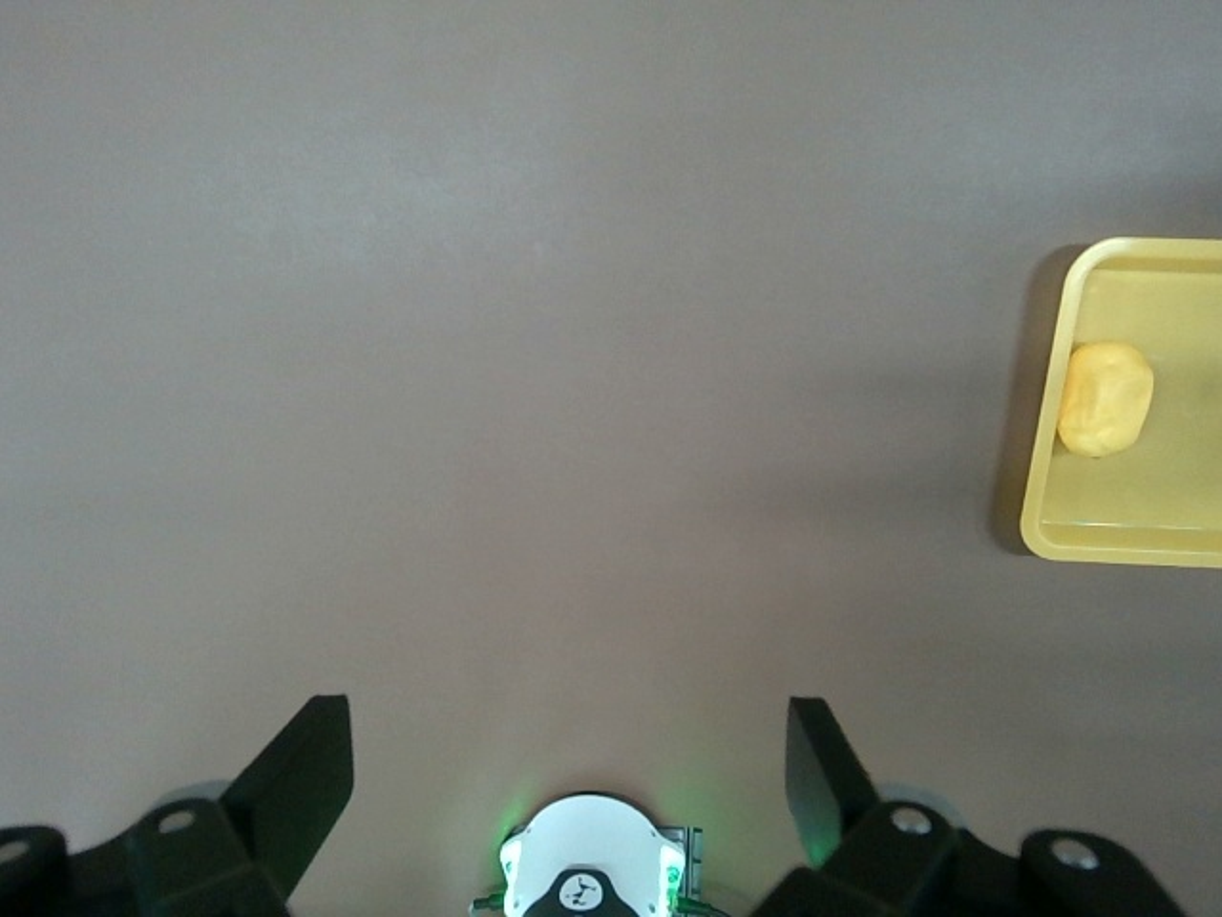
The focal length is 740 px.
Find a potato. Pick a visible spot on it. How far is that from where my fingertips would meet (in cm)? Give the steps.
Where the fingertips would meet: pixel (570, 746), depth ≈ 16.4 cm
Potato: pixel (1106, 400), depth ≈ 56.5 cm
Forward = object depth − fingertip depth = 56.5 − 16.4 = 40.1 cm
Right of the fingertips ≈ 38.7 cm
Down from the fingertips ≈ -11.3 cm
Distance = √(forward² + right² + down²) = √(40.1² + 38.7² + (-11.3)²) = 56.9 cm
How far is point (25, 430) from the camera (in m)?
0.67
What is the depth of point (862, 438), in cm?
62.6
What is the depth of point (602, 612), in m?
0.68
